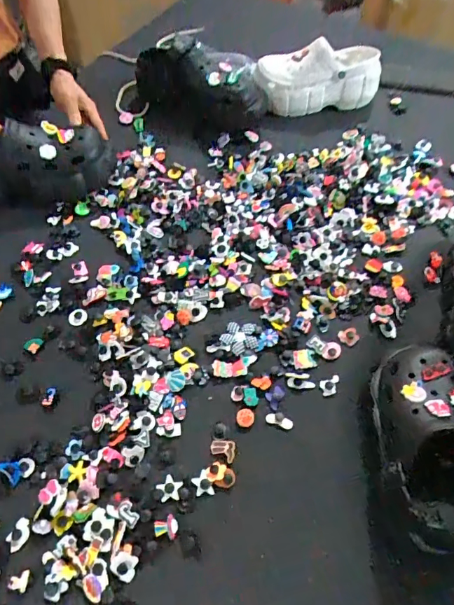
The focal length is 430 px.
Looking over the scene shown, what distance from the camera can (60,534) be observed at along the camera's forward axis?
46.7 centimetres

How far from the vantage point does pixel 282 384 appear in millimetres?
565

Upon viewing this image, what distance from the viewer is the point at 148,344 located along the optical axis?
578 mm

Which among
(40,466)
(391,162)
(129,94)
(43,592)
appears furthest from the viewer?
(129,94)

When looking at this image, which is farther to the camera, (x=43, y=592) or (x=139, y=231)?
(x=139, y=231)

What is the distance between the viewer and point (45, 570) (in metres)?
0.451

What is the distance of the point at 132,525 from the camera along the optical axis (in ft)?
1.548

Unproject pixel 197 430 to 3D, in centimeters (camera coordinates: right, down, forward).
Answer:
(-3.6, 15.9, 53.3)

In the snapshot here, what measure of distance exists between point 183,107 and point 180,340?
586 millimetres

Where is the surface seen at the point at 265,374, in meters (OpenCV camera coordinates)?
(0.051, 0.096, 0.569)

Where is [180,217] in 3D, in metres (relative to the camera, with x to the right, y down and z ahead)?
(-0.077, -0.140, 0.709)

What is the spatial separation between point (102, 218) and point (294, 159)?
361 millimetres

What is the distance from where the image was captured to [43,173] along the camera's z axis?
0.701 metres

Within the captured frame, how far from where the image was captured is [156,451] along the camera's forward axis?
517mm

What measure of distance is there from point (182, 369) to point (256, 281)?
17.7cm

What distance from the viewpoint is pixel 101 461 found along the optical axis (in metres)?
0.502

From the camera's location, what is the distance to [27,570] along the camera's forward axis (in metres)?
0.451

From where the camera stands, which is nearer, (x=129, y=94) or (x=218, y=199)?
(x=218, y=199)

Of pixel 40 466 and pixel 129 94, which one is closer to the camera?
pixel 40 466

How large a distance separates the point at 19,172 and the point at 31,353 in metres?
0.305

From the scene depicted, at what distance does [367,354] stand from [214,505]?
0.276 metres

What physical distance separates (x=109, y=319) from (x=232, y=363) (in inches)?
7.26

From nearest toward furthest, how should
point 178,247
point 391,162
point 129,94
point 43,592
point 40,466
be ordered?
1. point 43,592
2. point 40,466
3. point 178,247
4. point 391,162
5. point 129,94
